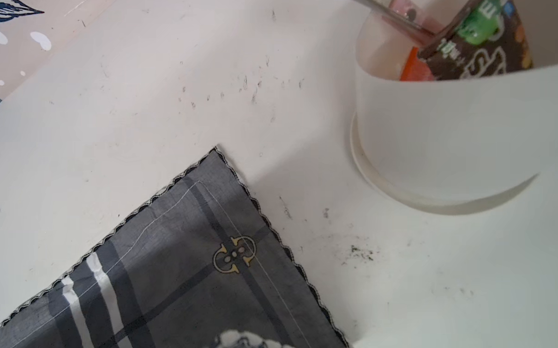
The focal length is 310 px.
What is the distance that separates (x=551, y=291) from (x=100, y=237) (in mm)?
362

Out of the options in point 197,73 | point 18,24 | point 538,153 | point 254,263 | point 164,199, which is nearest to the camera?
point 538,153

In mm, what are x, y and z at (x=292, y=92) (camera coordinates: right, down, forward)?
(10, -70, 310)

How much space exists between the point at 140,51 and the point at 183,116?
11.7 cm

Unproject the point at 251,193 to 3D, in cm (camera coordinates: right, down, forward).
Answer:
(-2.6, 1.7, 28.3)

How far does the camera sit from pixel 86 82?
1.229 feet

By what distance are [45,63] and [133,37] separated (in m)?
0.156

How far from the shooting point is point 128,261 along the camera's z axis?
279 millimetres

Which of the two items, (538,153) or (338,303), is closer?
(538,153)

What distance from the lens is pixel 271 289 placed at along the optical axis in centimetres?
25.1

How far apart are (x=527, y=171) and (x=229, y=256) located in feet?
0.648

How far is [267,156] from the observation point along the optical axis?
29.2 centimetres

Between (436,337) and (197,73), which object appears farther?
(197,73)

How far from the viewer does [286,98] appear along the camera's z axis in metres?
0.309

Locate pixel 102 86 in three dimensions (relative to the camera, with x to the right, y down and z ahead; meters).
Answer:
(-0.221, -0.104, 0.366)

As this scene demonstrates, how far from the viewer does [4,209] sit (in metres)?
0.334

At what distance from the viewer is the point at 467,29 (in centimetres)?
17.0

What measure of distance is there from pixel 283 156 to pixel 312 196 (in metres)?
0.043

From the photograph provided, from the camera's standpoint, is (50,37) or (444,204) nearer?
(444,204)

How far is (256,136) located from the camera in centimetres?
30.2

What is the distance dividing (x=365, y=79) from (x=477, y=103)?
0.048 m

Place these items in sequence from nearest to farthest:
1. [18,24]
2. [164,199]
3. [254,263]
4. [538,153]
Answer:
[538,153]
[254,263]
[164,199]
[18,24]

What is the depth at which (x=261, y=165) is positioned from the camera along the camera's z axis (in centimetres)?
29.1
